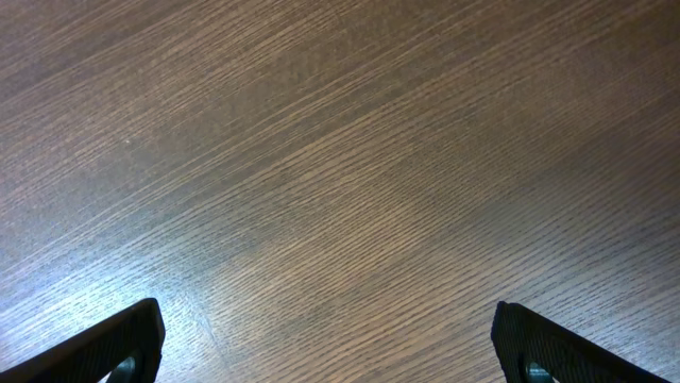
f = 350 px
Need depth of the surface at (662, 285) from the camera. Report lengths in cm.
19.9 centimetres
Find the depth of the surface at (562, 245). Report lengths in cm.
20.4 centimetres
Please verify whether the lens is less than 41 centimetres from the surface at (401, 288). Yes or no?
yes
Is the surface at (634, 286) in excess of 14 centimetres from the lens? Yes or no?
yes
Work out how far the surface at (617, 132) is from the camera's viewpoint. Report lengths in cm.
20.5 centimetres
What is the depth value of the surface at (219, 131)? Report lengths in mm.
223 millimetres
